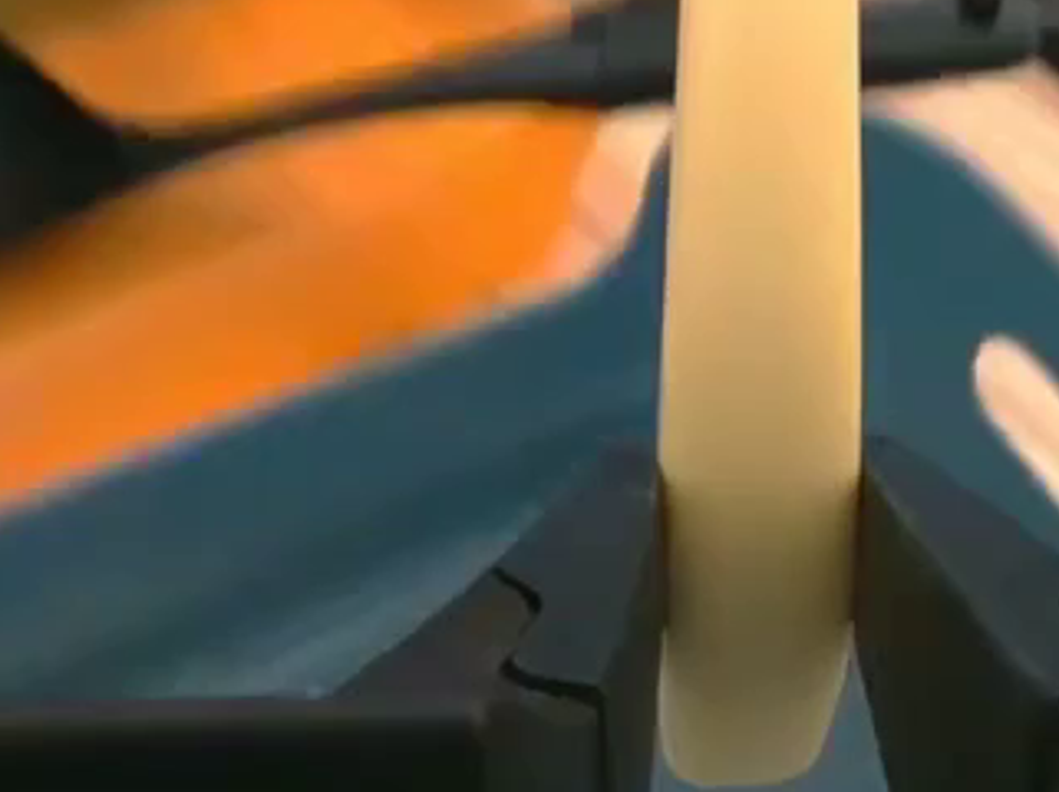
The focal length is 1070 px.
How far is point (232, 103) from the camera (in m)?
0.359
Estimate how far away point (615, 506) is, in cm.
8.5
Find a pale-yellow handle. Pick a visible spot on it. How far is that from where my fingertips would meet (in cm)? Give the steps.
Where the fingertips would meet: at (772, 476), depth ≈ 10.9 cm
Pale-yellow handle: at (760, 325), depth ≈ 9.5 cm
Forward = object depth - fingertip depth = 9.5 - 10.9 = -1.4 cm
Right of the fingertips ≈ -0.2 cm
Down from the fingertips ≈ -1.6 cm
Distance = sqrt(forward^2 + right^2 + down^2) = sqrt((-1.4)^2 + (-0.2)^2 + (-1.6)^2) = 2.1 cm
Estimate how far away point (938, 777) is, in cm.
7.8
